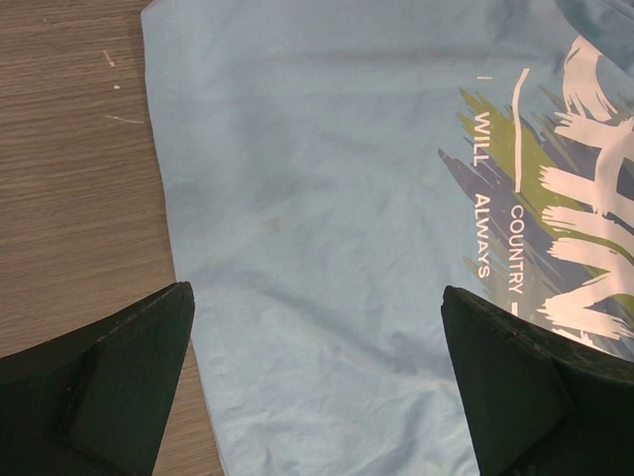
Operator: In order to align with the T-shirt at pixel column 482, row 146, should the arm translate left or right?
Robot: right
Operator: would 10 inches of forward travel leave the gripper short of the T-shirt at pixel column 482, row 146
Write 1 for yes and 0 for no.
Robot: 0
